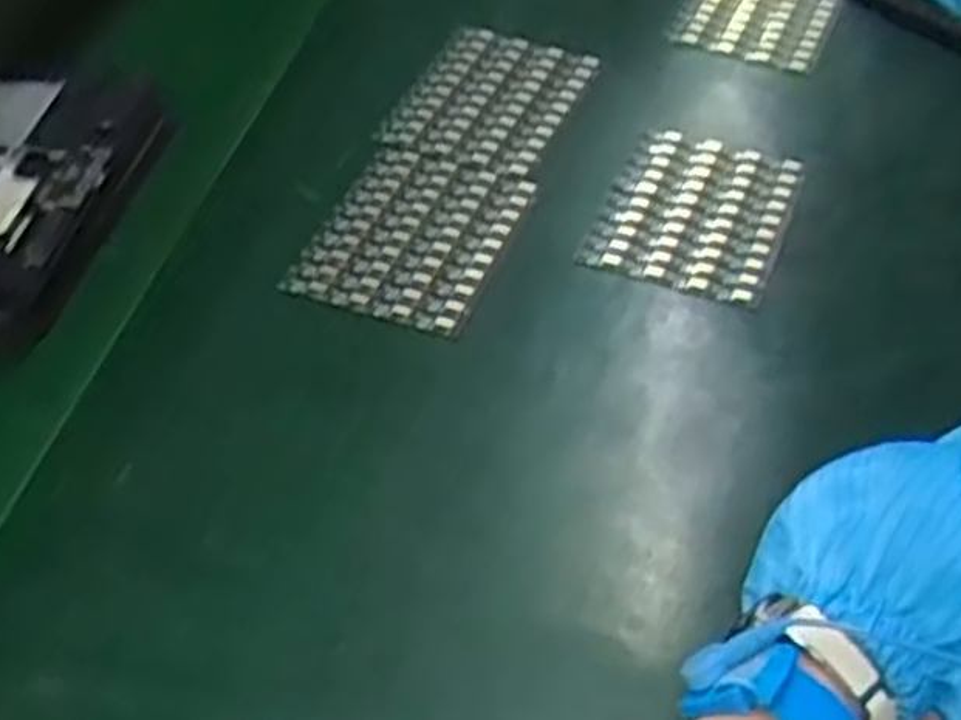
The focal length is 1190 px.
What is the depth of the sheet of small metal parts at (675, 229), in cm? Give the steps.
Edges: (608, 190), (782, 237)
True span ≈ 8.2 cm
Apparent span = √((782 − 608)² + (237 − 190)²) = 180 px
Depth = focal length × true span / apparent span = 1190 × 8.2 / 180 = 54.2 cm
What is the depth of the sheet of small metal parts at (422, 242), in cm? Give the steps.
Edges: (277, 286), (535, 184)
True span ≈ 12.4 cm
Apparent span = √((535 − 277)² + (286 − 184)²) = 277 px
Depth = focal length × true span / apparent span = 1190 × 12.4 / 277 = 53.3 cm
